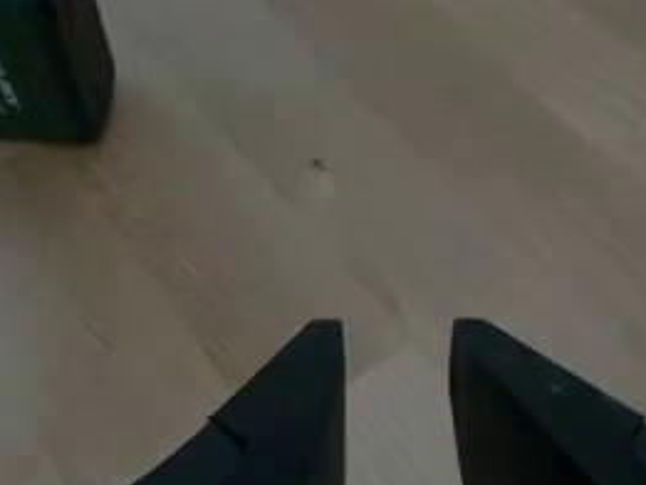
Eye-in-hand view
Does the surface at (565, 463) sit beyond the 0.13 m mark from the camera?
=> No.
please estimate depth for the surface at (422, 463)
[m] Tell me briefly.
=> Estimated at 0.187 m.
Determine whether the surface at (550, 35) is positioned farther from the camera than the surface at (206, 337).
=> Yes.
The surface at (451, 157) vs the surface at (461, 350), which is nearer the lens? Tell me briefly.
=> Should be the surface at (461, 350).
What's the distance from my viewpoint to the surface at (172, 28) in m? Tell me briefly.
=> Depth: 0.266 m.
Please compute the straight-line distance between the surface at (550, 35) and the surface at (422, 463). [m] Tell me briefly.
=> Close to 0.154 m.
